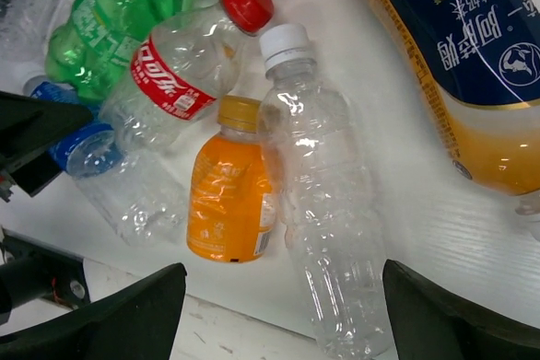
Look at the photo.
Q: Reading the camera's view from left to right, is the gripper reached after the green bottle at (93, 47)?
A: Yes
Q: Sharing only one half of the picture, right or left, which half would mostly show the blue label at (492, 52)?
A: Right
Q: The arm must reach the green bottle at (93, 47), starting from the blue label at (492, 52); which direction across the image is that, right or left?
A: Left
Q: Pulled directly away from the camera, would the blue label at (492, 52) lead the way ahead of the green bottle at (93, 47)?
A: No
